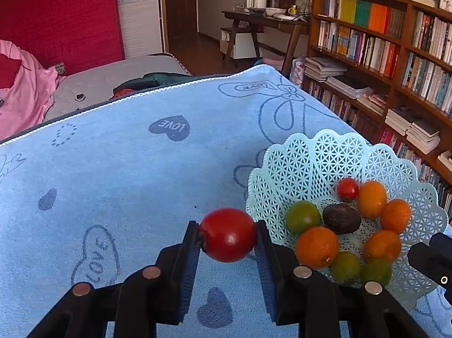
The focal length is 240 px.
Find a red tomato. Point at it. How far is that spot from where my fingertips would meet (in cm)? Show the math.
Where the fingertips would meet: at (226, 228), depth ≈ 13.1 cm
Red tomato: at (228, 234), depth ≈ 10.8 cm
Ahead = object depth − fingertip depth = 10.8 − 13.1 = -2.3 cm
Right of the fingertips ≈ 0.1 cm
Down from the fingertips ≈ -0.3 cm
Distance = √(ahead² + right² + down²) = √((-2.3)² + 0.1² + (-0.3)²) = 2.3 cm
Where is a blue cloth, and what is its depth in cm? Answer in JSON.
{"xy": [94, 183], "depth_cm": 27.6}
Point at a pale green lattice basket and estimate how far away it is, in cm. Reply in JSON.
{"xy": [322, 159], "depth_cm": 27.0}
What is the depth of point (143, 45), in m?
2.829
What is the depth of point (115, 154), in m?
0.318
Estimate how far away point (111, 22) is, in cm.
221.8
